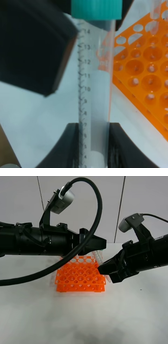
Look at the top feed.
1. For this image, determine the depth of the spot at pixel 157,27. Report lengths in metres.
0.345 m.
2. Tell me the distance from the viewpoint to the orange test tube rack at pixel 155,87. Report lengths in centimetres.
31.0 cm.
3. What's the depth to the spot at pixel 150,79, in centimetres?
32.1 cm.
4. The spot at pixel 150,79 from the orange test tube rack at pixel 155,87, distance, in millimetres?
17 mm.
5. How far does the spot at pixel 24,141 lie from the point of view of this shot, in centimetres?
37.7 cm.
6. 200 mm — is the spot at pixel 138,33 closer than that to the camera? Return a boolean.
False
